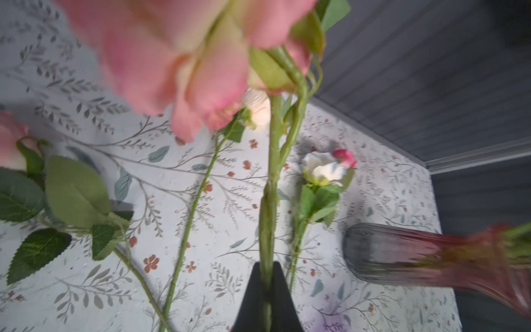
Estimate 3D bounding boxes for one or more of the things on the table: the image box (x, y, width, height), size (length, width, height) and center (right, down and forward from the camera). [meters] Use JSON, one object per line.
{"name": "white artificial rose", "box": [302, 152, 45, 34], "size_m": [0.057, 0.052, 0.070], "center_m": [0.098, 0.009, 0.344]}

